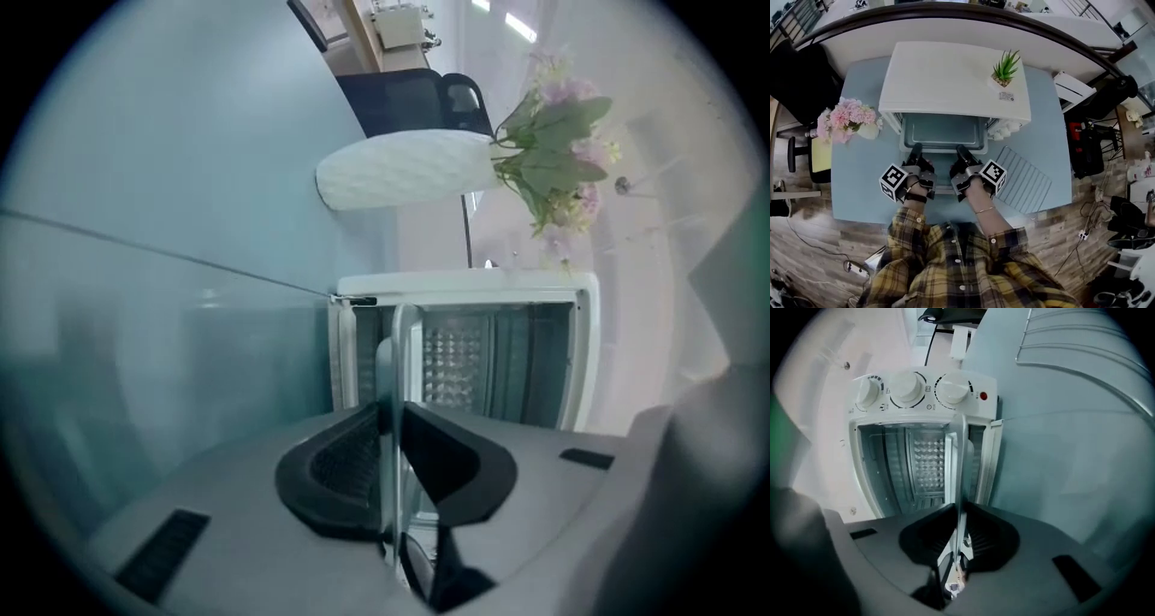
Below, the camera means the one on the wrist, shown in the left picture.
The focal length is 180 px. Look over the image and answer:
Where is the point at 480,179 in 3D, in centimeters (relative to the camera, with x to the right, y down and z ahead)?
(8.7, -12.5, 13.6)

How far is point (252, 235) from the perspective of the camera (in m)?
0.10

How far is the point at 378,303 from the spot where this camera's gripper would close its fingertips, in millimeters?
83

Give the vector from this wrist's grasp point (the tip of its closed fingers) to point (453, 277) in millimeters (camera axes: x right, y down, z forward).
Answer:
(46, -83, 30)

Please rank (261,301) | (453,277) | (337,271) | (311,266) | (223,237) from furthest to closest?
(337,271) → (311,266) → (453,277) → (261,301) → (223,237)

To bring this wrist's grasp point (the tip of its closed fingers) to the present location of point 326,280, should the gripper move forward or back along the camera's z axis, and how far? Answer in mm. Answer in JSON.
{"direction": "forward", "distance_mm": 85}

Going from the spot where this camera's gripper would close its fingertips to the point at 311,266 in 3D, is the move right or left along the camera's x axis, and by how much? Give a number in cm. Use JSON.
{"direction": "left", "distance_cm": 8.2}

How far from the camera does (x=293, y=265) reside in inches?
5.76

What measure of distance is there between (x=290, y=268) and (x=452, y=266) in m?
0.53

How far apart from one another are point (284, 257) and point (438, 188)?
0.496 feet

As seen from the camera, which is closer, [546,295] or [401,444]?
[401,444]

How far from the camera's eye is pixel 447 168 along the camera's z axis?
132 millimetres

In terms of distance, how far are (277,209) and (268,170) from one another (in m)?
0.03

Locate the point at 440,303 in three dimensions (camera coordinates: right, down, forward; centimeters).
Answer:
(4.5, -0.8, 14.9)

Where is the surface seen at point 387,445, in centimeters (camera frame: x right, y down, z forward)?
(0.1, 7.9, 9.5)

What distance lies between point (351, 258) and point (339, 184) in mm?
112

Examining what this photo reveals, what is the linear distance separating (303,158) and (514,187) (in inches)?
8.16

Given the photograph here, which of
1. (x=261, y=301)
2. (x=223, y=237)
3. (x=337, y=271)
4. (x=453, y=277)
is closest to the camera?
(x=223, y=237)

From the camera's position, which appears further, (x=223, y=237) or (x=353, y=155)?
(x=353, y=155)

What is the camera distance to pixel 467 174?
135mm

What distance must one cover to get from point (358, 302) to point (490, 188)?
6.68 inches

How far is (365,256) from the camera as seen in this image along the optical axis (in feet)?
1.00

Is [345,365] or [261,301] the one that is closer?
[261,301]

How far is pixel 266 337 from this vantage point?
0.12m

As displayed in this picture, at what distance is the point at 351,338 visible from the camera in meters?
0.17

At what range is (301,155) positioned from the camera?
140 millimetres

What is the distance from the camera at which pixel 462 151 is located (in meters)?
0.12
